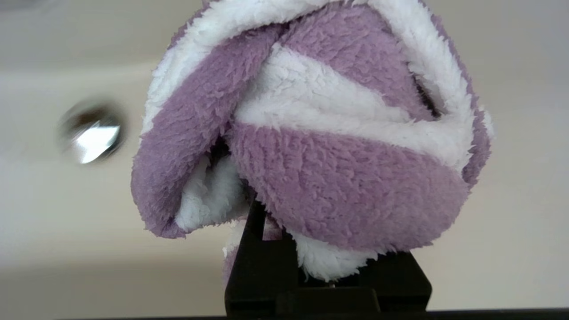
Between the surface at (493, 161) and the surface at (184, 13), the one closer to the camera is the surface at (493, 161).
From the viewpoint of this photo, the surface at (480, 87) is 0.261 m away.
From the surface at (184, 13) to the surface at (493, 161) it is 0.338 m.
